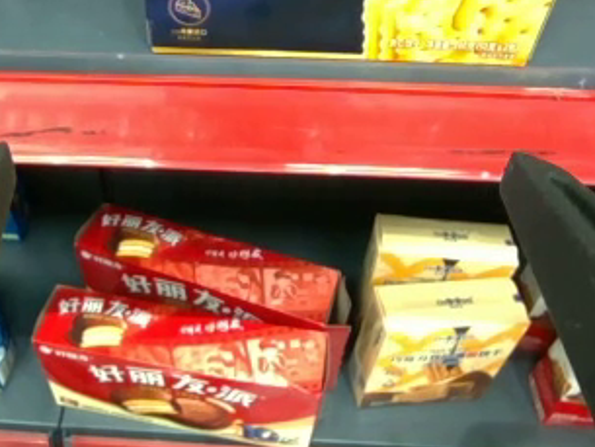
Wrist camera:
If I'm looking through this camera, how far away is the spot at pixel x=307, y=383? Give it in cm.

53.2

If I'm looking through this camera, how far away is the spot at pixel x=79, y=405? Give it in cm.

57.4

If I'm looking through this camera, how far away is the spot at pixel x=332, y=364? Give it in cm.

56.7

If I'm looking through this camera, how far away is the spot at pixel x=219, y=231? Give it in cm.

69.8

